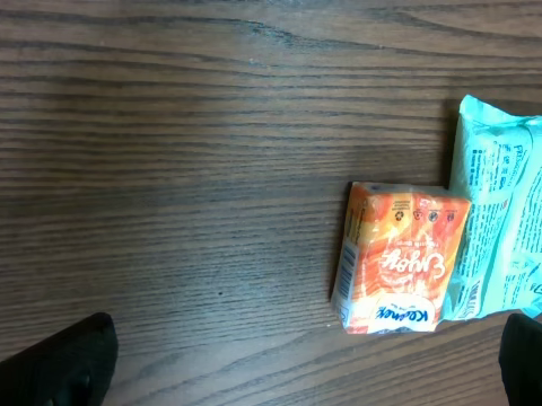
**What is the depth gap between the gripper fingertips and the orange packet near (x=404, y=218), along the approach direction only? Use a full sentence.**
The forward offset of the orange packet near (x=404, y=218) from the gripper's fingertips along the approach axis is 8 cm.

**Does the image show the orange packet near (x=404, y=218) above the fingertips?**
Yes.

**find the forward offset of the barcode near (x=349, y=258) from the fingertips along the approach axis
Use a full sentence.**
Looking down the gripper's axis, the fingertips are behind the barcode near (x=349, y=258) by 8 cm.

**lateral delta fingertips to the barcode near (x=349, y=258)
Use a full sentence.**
I need to move sideways to line up with the barcode near (x=349, y=258), and the move is 2 cm right.

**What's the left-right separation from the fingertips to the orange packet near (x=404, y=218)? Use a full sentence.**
For the fingers to line up with the orange packet near (x=404, y=218), the hand should shift 5 cm right.

